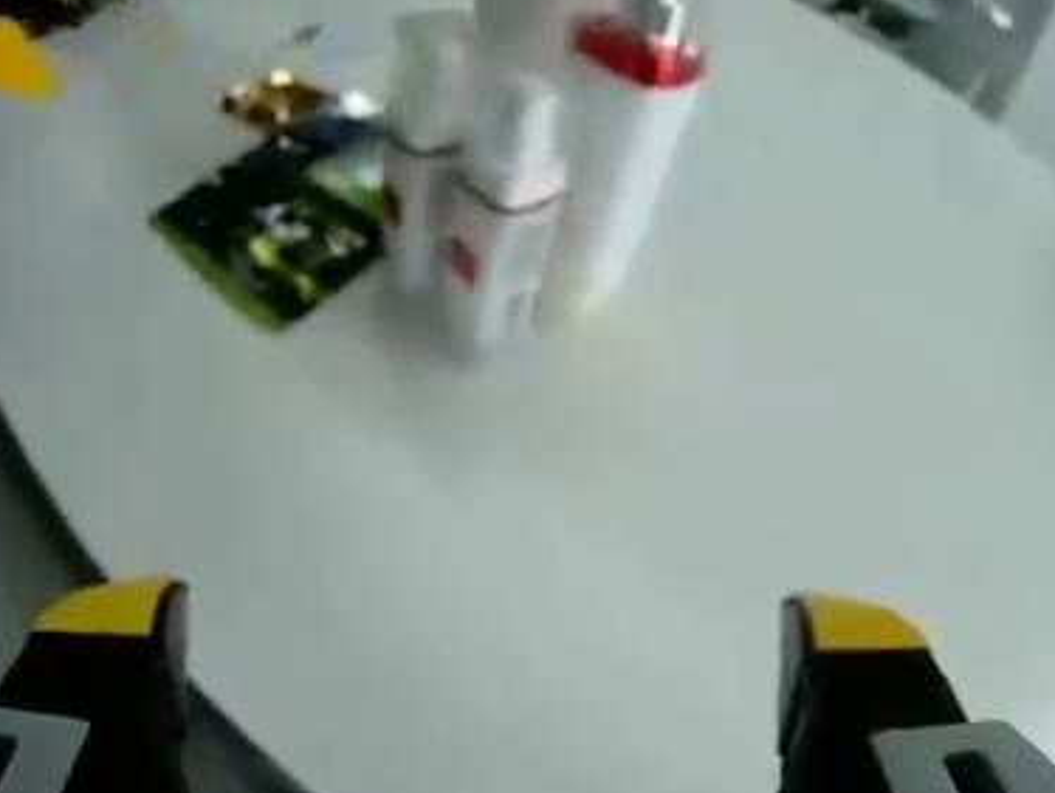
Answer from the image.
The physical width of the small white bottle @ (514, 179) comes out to 33 mm.
